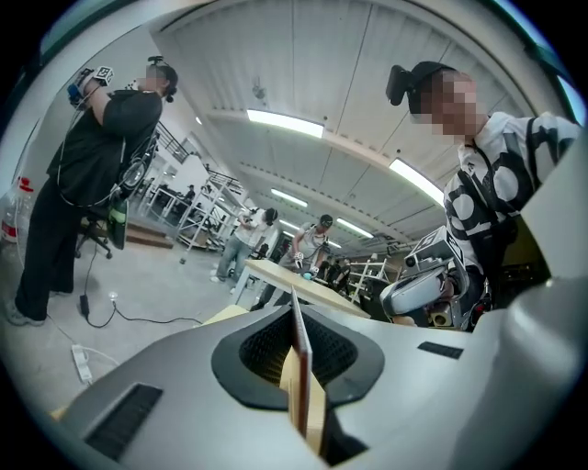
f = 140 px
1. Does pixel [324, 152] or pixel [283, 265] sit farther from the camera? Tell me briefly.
Pixel [324, 152] is the farther one.
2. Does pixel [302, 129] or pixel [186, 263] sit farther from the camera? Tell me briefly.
Pixel [186, 263] is the farther one.
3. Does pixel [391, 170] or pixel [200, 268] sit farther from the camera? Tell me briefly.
Pixel [200, 268] is the farther one.
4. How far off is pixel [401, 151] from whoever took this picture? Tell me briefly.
The depth is 1.46 m.
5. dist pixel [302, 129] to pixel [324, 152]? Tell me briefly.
0.82 m
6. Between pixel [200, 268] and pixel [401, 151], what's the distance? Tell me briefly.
Straight line: 3.77 m.
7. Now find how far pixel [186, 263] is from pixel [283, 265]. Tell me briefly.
About 1.73 m.
